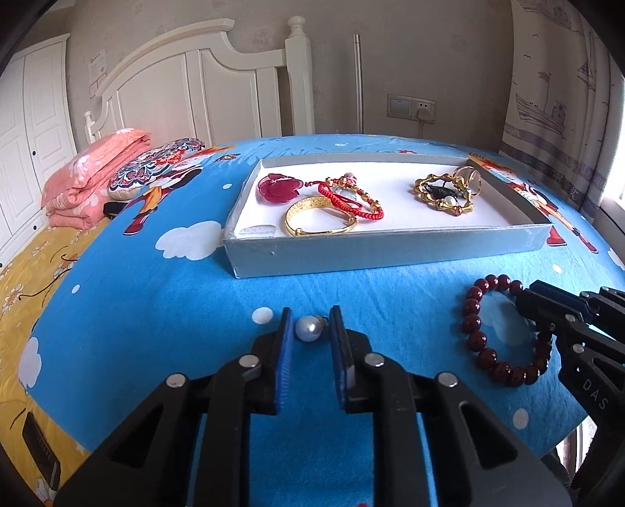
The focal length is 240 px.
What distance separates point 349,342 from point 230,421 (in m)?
0.056

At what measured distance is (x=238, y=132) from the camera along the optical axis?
839 millimetres

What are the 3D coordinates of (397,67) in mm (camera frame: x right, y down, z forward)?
(289, -638, 605)

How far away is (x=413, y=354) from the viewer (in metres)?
0.110

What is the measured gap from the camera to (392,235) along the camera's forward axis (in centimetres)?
14.1

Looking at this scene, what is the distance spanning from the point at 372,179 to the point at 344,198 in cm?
7.4

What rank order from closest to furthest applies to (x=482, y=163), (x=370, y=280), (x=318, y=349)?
(x=318, y=349), (x=370, y=280), (x=482, y=163)

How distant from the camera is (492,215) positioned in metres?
0.210

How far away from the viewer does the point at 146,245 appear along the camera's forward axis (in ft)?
0.668

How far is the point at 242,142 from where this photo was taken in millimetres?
458

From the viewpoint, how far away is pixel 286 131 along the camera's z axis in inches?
32.01

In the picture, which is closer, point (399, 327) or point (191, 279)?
point (399, 327)

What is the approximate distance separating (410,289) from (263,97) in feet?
2.853

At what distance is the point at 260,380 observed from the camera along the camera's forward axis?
72 millimetres

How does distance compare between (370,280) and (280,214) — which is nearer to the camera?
(370,280)

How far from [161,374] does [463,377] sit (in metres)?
0.163

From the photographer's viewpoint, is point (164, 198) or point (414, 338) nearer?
point (414, 338)

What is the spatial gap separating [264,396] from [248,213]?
0.160 metres

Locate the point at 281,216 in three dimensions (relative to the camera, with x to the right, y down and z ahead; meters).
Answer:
(-0.028, -0.033, 0.214)

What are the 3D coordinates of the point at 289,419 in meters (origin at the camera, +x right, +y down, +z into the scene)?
(-0.010, 0.074, 0.089)

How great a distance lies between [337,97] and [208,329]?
861 millimetres

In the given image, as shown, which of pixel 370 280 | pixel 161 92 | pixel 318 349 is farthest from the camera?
pixel 161 92

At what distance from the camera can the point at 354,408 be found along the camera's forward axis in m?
0.064
